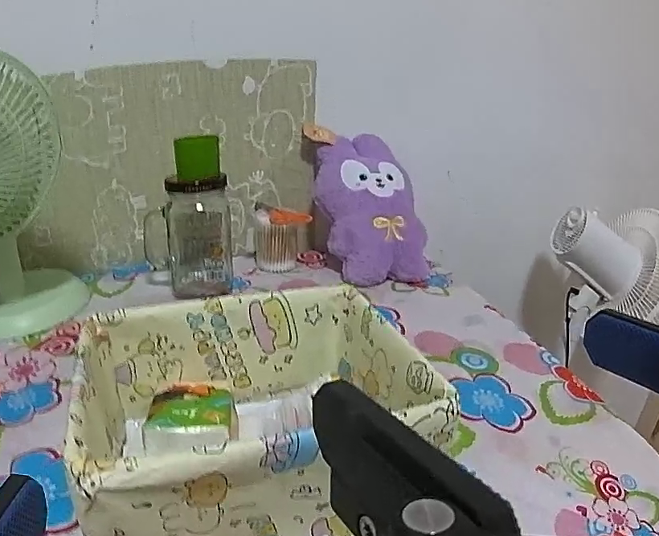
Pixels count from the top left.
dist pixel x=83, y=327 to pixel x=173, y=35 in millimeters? 463 millimetres
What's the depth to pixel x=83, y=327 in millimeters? 285 millimetres
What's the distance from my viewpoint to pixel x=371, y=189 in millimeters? 636 millimetres
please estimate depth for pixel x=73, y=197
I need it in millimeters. 607 millimetres
